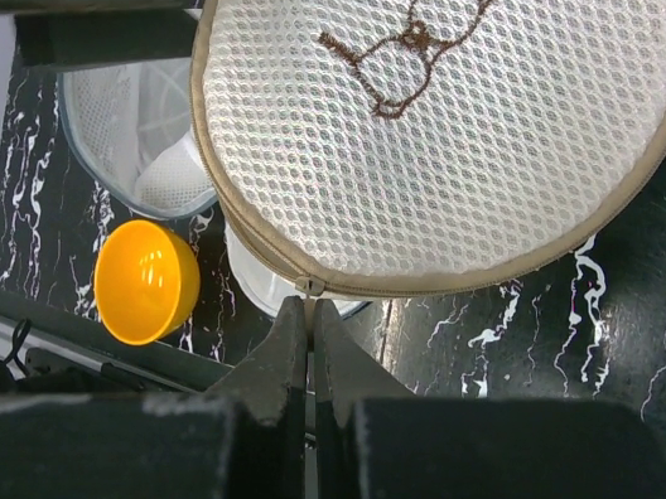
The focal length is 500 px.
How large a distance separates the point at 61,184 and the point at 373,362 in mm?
601

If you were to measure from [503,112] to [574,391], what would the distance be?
0.797 feet

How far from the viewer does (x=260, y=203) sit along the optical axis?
0.165 meters

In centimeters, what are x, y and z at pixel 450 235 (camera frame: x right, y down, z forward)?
(3.6, -0.4, 15.3)

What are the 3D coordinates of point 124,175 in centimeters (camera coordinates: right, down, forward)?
(-18.4, -6.5, 42.7)

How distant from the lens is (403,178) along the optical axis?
0.156 m

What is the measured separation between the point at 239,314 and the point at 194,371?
0.263 ft

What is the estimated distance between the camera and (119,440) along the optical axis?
32 mm

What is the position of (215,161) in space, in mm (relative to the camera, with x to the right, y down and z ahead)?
(-41, -31, 170)

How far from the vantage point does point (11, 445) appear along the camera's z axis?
0.103ft

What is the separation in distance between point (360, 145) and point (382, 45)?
1.30 inches

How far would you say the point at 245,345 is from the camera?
0.445 metres

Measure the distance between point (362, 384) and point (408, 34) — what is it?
0.392 feet

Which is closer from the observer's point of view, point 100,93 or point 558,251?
point 558,251

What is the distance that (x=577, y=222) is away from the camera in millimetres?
151

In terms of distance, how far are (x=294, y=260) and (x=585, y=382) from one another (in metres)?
0.253

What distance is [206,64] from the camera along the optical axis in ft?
0.565

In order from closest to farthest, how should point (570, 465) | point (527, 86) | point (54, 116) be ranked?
point (570, 465) → point (527, 86) → point (54, 116)

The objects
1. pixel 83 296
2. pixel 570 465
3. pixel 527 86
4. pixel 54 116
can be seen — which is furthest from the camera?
pixel 54 116

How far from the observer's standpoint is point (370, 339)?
1.280ft

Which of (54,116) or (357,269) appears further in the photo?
(54,116)

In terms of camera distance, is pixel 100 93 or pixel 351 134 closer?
pixel 351 134

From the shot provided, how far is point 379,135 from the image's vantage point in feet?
0.521
